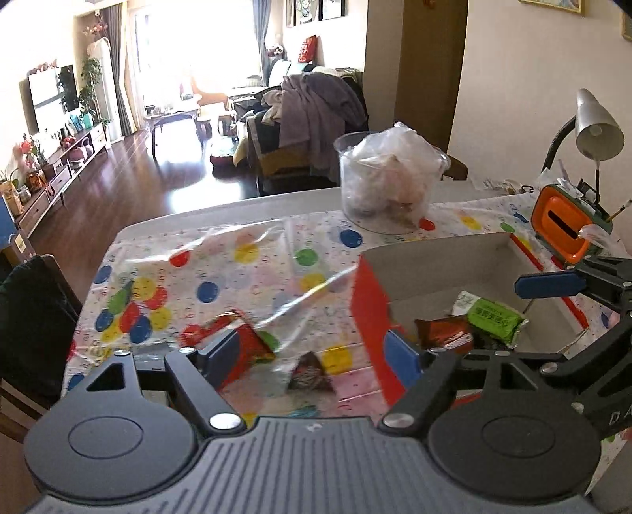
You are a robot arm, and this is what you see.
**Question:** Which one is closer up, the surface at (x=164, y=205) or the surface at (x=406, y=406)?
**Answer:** surface at (x=406, y=406)

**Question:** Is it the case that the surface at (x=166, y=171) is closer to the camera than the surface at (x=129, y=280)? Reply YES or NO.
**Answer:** NO

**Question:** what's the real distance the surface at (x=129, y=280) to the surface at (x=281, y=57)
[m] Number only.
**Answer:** 4.49

